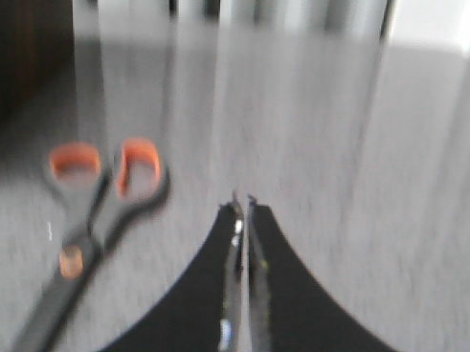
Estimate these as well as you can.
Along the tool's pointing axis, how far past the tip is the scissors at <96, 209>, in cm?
10
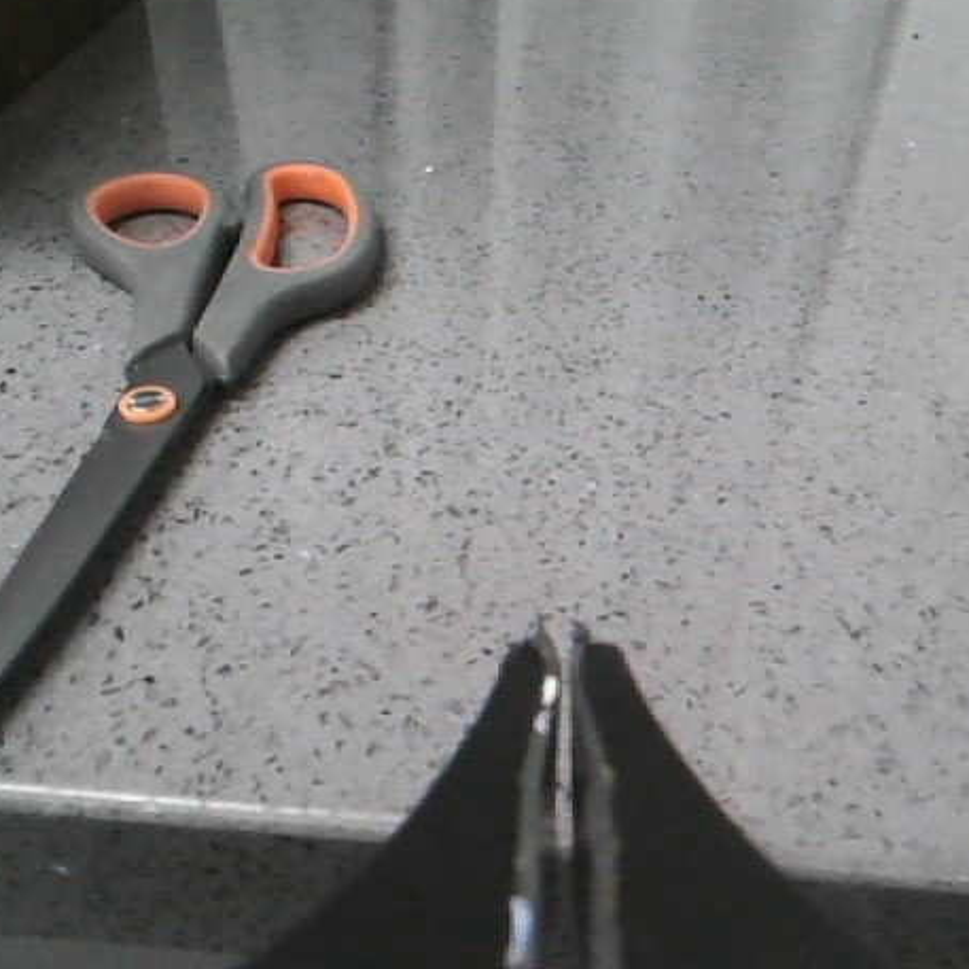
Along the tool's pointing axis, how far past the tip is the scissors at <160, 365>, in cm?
9
